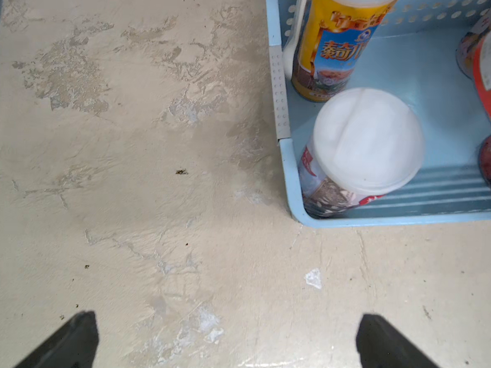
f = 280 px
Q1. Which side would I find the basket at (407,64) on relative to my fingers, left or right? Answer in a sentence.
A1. The answer is right.

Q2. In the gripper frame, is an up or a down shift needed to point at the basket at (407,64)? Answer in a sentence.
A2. It's up in the gripper's frame.

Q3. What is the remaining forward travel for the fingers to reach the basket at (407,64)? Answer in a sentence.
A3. That'd be 10.2 inches.

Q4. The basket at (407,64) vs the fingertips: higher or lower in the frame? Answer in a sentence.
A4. The basket at (407,64) is higher in the frame.

